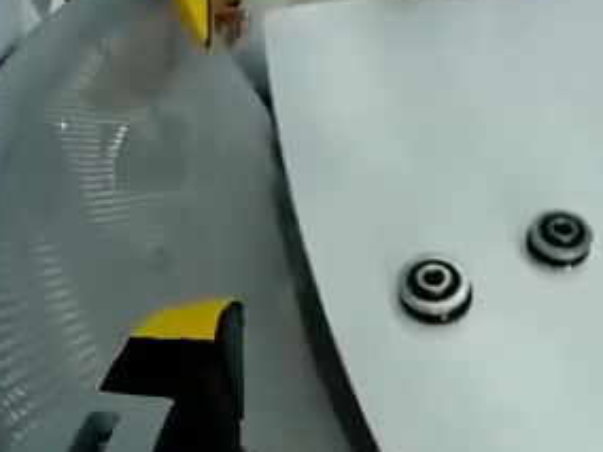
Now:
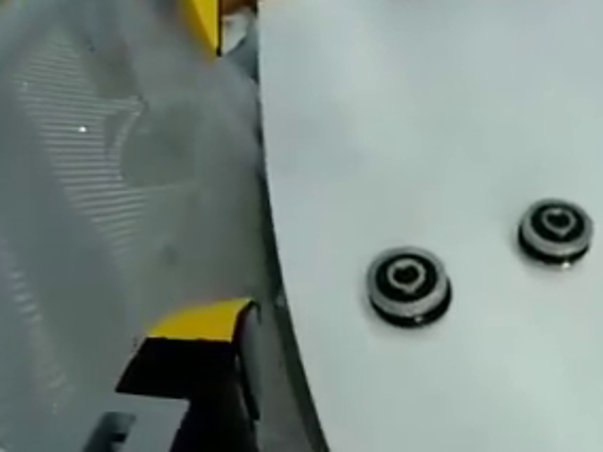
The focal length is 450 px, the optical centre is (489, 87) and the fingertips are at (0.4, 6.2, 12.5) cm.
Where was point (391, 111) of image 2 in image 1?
[401, 126]
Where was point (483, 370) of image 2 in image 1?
[505, 367]
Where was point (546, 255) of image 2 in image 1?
[552, 259]
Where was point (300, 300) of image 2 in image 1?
[332, 300]
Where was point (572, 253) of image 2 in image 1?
[574, 257]
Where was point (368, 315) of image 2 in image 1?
[399, 313]
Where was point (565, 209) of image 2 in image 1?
[568, 218]
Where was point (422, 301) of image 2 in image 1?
[448, 301]
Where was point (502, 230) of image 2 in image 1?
[511, 236]
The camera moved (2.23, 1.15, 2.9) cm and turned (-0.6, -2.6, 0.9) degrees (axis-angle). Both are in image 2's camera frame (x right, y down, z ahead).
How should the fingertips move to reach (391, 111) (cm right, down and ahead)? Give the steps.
In image 1: (401, 126)
Lens distortion: small
Without the rotation = (401, 126) rotated by (0.6, 2.6, -0.9) degrees = (423, 122)
Parallax in x = 423 - 391 = 32 px
Pixels from centre = 423 - 489 = -66 px
Depth = (focal length * move right - pixels from centre * move ahead) / parallax = (450 * 2.23 - (-66) * 2.9) / 32 = (1003.5 - (-191.4)) / 32 = 1194.9 / 32 = 37.3 cm
Right of the camera = (x - centre x) * depth / focal length = (391 - 489) * 37.3 / 450 = -8.1 cm
Down from the camera = (y - centre y) * depth / focal length = (111 - 87) * 37.3 / 450 = 2.0 cm
From the fingertips = (right, down, depth) - fingertips = (-8.1, 2.0, 37.3) - (0.4, 6.2, 12.5) = (-8.5, -4.2, 24.8) cm
If I closed now, would that point be between the fingertips? no
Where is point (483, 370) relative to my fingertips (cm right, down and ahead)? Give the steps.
In image 1: (505, 367)
Lens distortion: too large to triangulate
Estimated depth: about 18.2 cm
Right of the camera: about -0.3 cm
Down from the camera: about 13.3 cm
From the fingertips = (right, down, depth) - fingertips = (-0.3, 13.3, 18.2) - (0.4, 6.2, 12.5) = (-0.7, 7.1, 5.7) cm
If I closed now, would that point be between the fingertips? no
